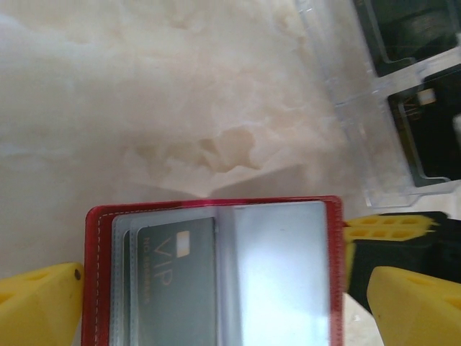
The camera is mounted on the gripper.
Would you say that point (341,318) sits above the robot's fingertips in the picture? No.
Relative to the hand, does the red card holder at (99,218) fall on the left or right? left
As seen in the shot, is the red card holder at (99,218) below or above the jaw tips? Above.
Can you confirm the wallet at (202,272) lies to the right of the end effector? No.
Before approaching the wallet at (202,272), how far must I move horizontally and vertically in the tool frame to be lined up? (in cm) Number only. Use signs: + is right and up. (-1.1, -2.2)
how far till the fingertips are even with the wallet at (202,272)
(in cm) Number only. 2.5
